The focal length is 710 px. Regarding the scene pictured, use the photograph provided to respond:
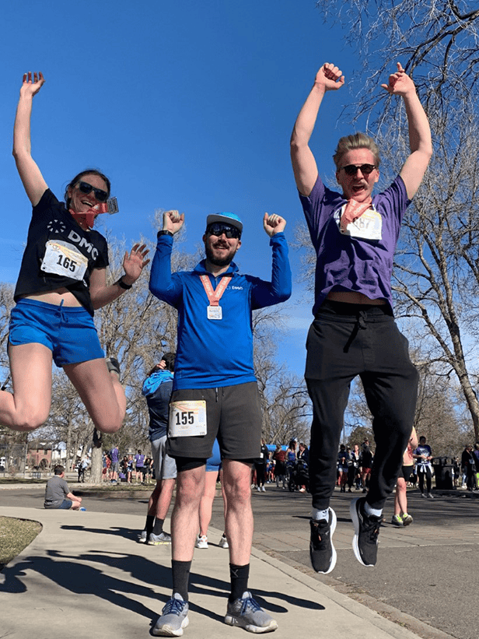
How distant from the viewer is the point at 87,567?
5.72 m

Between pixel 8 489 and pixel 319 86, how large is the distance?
2658cm

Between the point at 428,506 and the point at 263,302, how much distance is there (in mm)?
12812

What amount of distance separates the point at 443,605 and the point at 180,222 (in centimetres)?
291

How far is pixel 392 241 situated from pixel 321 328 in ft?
2.21

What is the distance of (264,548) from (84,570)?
91.6 inches

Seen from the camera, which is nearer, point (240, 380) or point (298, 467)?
point (240, 380)

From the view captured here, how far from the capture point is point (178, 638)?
3.51m

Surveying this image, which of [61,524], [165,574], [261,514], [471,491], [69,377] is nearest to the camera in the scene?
[69,377]

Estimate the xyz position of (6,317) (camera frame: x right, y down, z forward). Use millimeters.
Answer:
(-15346, -160, 46493)

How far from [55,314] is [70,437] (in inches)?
2595

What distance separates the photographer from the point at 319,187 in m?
4.22

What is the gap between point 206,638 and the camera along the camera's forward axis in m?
3.52

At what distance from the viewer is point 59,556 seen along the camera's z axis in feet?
20.9

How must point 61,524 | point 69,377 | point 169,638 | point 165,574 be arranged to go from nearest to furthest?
point 169,638, point 69,377, point 165,574, point 61,524

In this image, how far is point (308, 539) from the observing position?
8.10 m

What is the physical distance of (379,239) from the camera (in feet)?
13.1

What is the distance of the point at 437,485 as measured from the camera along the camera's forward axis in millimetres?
28508

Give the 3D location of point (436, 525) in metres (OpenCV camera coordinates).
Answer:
(2.75, 2.88, 10.08)

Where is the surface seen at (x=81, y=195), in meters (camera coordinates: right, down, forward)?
(-0.97, -0.76, 4.33)

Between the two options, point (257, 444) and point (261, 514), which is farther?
point (261, 514)

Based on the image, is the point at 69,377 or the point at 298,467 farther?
the point at 298,467

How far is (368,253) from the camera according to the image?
393 centimetres
